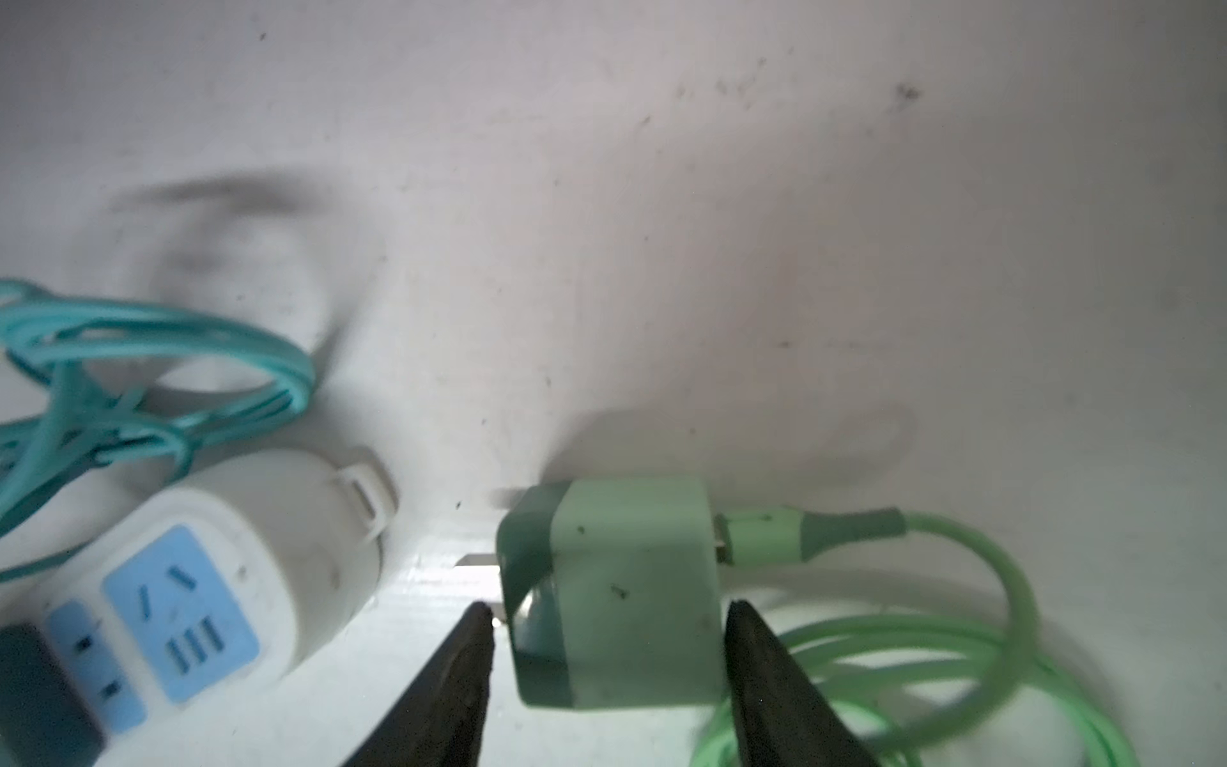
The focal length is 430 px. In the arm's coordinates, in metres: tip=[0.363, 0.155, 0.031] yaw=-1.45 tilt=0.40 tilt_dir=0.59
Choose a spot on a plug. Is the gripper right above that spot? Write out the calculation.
Plug: at (631, 564)
Going straight down, the gripper lands at: (607, 622)
Gap right in the picture ~ 0.006 m
Gap up in the picture ~ 0.016 m
Picture right, in the arm's axes = (cos(yaw), sin(yaw)) = (cos(-1.45), sin(-1.45)) = (0.121, -0.993)
Picture up, in the arm's axes = (-sin(yaw), cos(yaw)) = (0.993, 0.121)
Move = gap right * picture right + gap up * picture up = 0.006 * (0.121, -0.993) + 0.016 * (0.993, 0.121) = (0.017, -0.004) m
Target = tip + move = (0.363, 0.155) + (0.017, -0.004) = (0.380, 0.151) m
Distance to move = sqrt(0.017**2 + (-0.004)**2) = 0.017 m
Lined up (within 0.02 m)? 0.017 < 0.02, so yes
